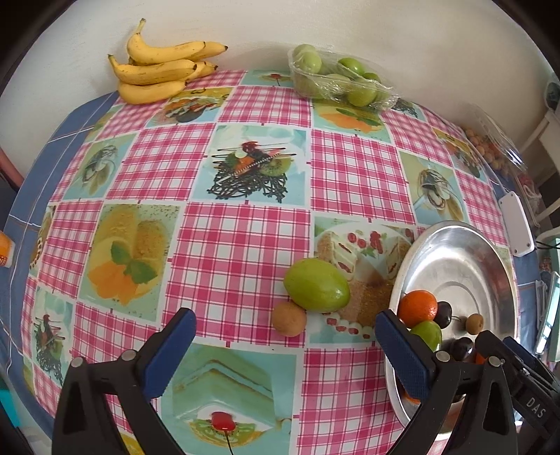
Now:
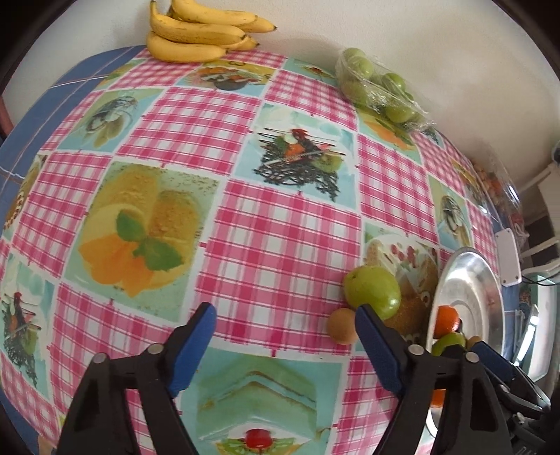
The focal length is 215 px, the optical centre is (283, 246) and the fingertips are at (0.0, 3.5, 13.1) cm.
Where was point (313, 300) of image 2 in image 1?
[260, 296]
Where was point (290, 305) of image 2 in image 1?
[240, 302]
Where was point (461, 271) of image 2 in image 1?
[448, 248]
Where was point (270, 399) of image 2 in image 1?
[229, 386]
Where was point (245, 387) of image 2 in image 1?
[207, 374]
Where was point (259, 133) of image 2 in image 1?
[213, 155]
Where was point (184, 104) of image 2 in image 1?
[153, 144]
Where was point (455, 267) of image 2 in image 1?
[433, 245]
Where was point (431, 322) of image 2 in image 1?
[390, 310]
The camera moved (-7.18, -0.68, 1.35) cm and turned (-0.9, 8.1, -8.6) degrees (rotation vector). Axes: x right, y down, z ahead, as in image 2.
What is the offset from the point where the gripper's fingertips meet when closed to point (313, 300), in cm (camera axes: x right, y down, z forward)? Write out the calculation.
In image 1: (260, 296)
Lens distortion: small
Without the rotation = (260, 296) rotated by (0.9, -8.1, 8.6) degrees = (222, 287)
Parallax in x = 222 − 313 = -91 px
Pixels from centre = 222 − 283 = -61 px
Depth = (focal length × move right − pixels from centre × move ahead) ÷ parallax = (215 × (-7.18) − (-61) × 1.35) ÷ (-91) = (-1543.7 − (-82.35)) ÷ (-91) = -1461.35 ÷ (-91) = 16.1 cm
Right of the camera = (x − centre x) × depth ÷ focal length = (313 − 283) × 16.1 ÷ 215 = 2.2 cm
Down from the camera = (y − centre y) × depth ÷ focal length = (300 − 246) × 16.1 ÷ 215 = 4.0 cm
Offset = (right, down, depth) − fingertips = (2.2, 4.0, 16.1) − (0.0, 3.5, 13.1) = (2.2, 0.5, 3.0) cm
Between the fingers? no
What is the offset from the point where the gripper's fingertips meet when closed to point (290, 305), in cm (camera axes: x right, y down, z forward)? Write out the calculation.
In image 1: (240, 302)
Lens distortion: small
Without the rotation = (240, 302) rotated by (0.9, -8.1, 8.6) degrees = (199, 291)
Parallax in x = 199 − 290 = -91 px
Pixels from centre = 199 − 283 = -84 px
Depth = (focal length × move right − pixels from centre × move ahead) ÷ parallax = (215 × (-7.18) − (-84) × 1.35) ÷ (-91) = (-1543.7 − (-113.4)) ÷ (-91) = -1430.3 ÷ (-91) = 15.7 cm
Right of the camera = (x − centre x) × depth ÷ focal length = (290 − 283) × 15.7 ÷ 215 = 0.5 cm
Down from the camera = (y − centre y) × depth ÷ focal length = (305 − 246) × 15.7 ÷ 215 = 4.3 cm
Offset = (right, down, depth) − fingertips = (0.5, 4.3, 15.7) − (0.0, 3.5, 13.1) = (0.5, 0.8, 2.6) cm
Between the fingers? no
